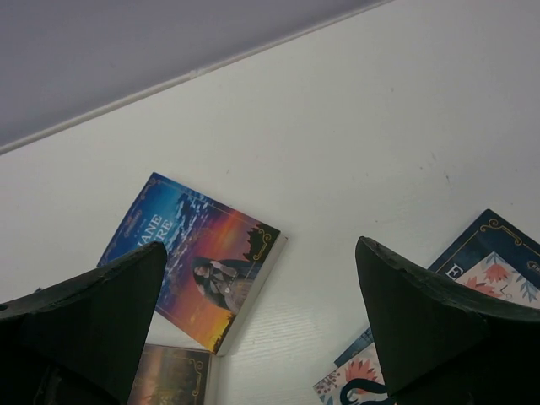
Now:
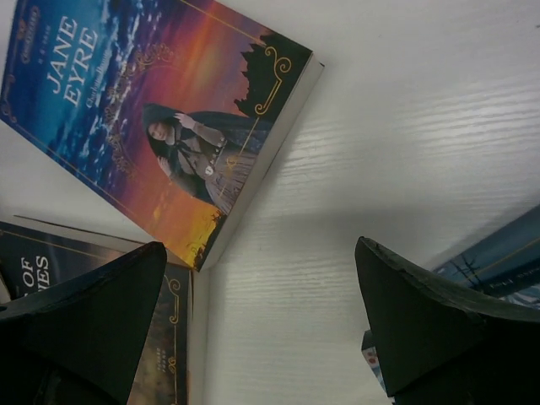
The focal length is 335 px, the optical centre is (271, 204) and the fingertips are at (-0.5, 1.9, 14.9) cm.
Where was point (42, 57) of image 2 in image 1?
[137, 234]
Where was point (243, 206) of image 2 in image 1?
[244, 313]
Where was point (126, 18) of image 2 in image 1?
[189, 216]
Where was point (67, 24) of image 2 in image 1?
[156, 218]
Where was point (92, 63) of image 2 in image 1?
[166, 237]
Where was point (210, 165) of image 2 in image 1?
[228, 287]
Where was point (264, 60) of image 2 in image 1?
[258, 235]
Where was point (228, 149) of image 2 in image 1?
[239, 278]
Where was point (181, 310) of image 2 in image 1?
[201, 384]
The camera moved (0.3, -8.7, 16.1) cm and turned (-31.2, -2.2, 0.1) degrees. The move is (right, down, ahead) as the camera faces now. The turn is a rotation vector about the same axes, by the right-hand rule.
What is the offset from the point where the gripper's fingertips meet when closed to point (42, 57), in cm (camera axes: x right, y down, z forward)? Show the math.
Match in image 1: (137, 234)
Lens distortion: small
Without the rotation = (137, 234) rotated by (31.2, 2.2, -0.1) degrees = (138, 41)
Disparity in x = 138 - 42 = 96 px
Pixels from centre = 138 - 271 = -133 px
Depth = (focal length * move right - pixels from centre * move ahead) / disparity = (335 * 0.3 - (-133) * 16.1) / 96 = (100.5 - (-2141.3)) / 96 = 2241.8 / 96 = 23.4 cm
Right of the camera ≈ -16.3 cm
Down from the camera ≈ -10.4 cm
Offset = (right, down, depth) - fingertips = (-16.3, -10.4, 23.4) - (-0.5, 1.9, 14.9) = (-15.8, -12.3, 8.5) cm
Would closing now pinch that exact spot? no
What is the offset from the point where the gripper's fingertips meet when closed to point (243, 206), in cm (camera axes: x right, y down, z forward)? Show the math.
Match in image 1: (244, 313)
Lens distortion: small
Without the rotation = (244, 313) rotated by (31.2, 2.2, -0.1) degrees = (258, 126)
Disparity in y = 126 - 206 = -80 px
Pixels from centre = 126 - 204 = -78 px
Depth = (focal length * move down - pixels from centre * move ahead) / disparity = (335 * (-8.7) - (-78) * 16.1) / (-80) = (-2914.5 - (-1255.8)) / (-80) = -1658.7 / (-80) = 20.7 cm
Right of the camera = (x - centre x) * depth / focal length = (243 - 271) * 20.7 / 335 = -1.7 cm
Down from the camera = (y - centre y) * depth / focal length = (206 - 204) * 20.7 / 335 = 0.1 cm
Offset = (right, down, depth) - fingertips = (-1.7, 0.1, 20.7) - (-0.5, 1.9, 14.9) = (-1.2, -1.8, 5.8) cm
Would closing now pinch that exact spot? no
